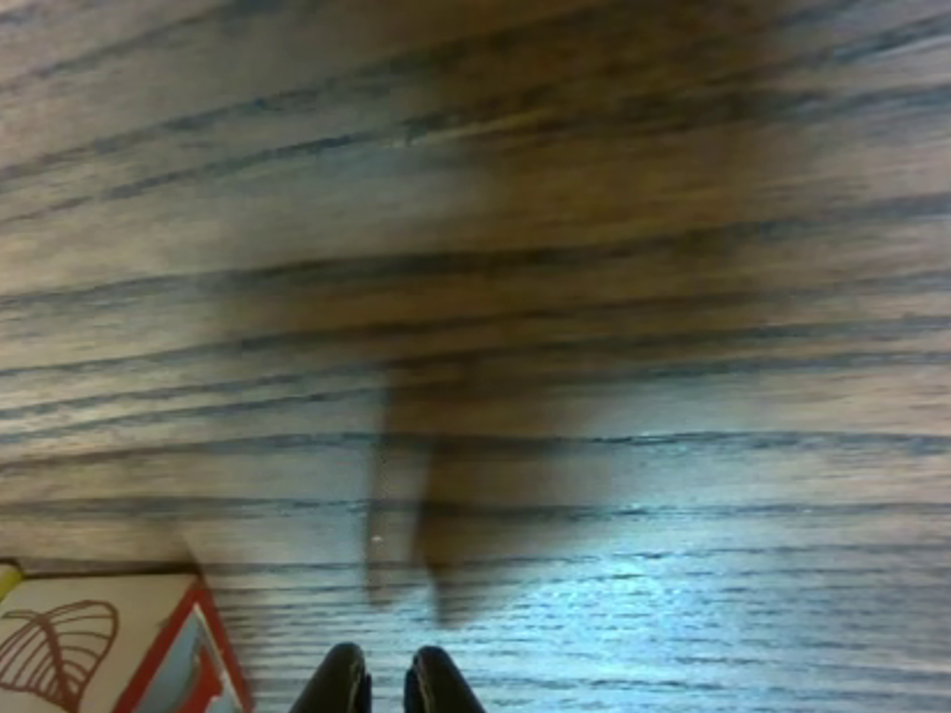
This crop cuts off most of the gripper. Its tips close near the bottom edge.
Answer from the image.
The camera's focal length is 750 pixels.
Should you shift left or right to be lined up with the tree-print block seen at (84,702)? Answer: Going by the photo, left.
